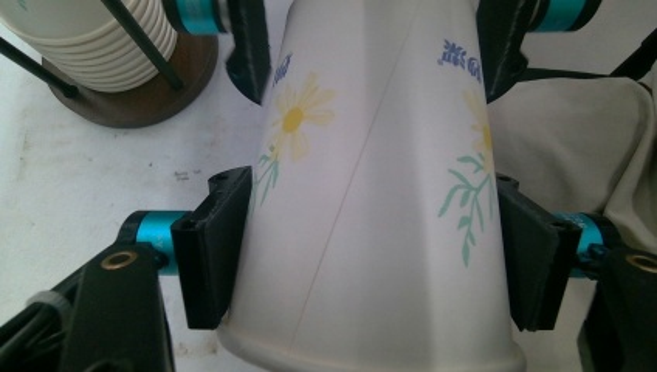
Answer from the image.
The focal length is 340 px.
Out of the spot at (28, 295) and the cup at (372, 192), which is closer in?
cup at (372, 192)
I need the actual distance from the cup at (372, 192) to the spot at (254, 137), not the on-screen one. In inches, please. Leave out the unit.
6
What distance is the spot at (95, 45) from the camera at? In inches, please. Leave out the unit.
7
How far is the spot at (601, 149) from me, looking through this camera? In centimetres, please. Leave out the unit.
35
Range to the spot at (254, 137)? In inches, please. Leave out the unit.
8
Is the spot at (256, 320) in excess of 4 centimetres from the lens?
Yes.
